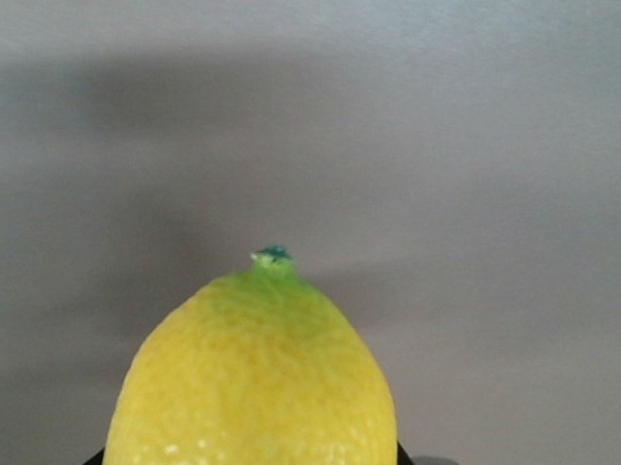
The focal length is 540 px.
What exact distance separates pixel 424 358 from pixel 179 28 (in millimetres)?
182

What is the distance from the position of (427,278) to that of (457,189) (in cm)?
4.3

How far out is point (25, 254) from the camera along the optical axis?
0.235 meters

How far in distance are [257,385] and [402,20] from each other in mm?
158

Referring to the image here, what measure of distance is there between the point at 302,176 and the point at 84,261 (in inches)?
4.12

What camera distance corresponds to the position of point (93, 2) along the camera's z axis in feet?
0.653

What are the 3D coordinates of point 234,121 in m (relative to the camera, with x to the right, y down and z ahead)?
(-0.031, -0.045, 0.217)

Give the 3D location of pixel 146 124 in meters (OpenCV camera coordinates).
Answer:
(-0.067, -0.044, 0.216)

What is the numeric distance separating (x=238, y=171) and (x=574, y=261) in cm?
15.4

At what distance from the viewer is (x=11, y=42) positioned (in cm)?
20.3

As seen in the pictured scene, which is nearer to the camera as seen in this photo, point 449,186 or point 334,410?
point 334,410

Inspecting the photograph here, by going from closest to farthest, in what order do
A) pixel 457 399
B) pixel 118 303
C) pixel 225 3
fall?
pixel 225 3
pixel 118 303
pixel 457 399

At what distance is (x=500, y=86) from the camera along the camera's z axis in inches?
8.45

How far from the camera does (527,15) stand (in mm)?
205

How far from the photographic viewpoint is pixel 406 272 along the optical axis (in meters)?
0.242

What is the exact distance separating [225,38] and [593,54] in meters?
0.144

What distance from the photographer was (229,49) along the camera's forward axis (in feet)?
0.678

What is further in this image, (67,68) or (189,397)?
(67,68)

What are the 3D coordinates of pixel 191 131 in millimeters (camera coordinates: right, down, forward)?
(-49, -41, 218)

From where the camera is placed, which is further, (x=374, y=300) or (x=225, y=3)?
(x=374, y=300)

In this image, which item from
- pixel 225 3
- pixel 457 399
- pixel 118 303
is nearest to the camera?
pixel 225 3

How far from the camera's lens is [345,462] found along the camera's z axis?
0.320 ft

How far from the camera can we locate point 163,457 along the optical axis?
9.6cm
